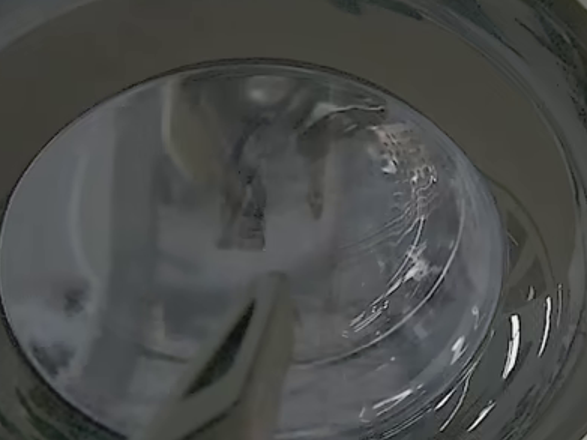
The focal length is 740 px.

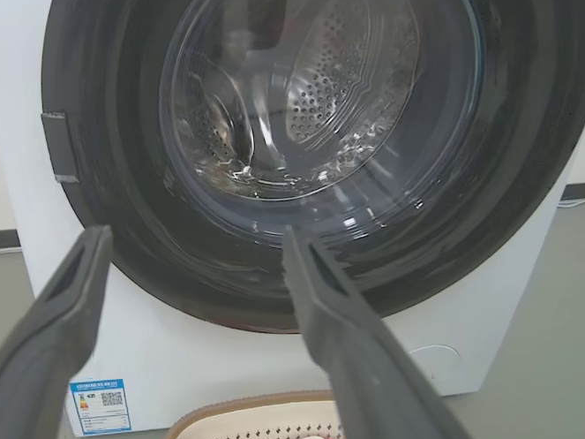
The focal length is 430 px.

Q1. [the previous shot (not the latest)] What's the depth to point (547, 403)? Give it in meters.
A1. 0.470 m

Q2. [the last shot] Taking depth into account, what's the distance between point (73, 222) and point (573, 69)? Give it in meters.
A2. 0.496 m

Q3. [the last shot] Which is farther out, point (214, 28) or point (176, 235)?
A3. point (176, 235)

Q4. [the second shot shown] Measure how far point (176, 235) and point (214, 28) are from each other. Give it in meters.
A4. 0.201 m

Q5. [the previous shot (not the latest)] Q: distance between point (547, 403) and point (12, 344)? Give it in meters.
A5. 0.336 m

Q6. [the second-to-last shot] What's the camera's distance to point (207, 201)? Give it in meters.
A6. 0.447 m

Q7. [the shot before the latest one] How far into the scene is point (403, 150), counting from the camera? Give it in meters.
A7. 0.426 m

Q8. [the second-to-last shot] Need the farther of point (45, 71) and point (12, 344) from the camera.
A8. point (12, 344)

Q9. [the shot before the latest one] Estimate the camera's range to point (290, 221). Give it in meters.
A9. 0.459 m

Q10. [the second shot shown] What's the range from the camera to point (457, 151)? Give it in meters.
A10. 0.493 m

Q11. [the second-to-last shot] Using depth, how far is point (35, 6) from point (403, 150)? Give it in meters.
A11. 0.199 m

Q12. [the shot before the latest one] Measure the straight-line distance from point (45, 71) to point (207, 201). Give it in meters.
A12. 0.118 m

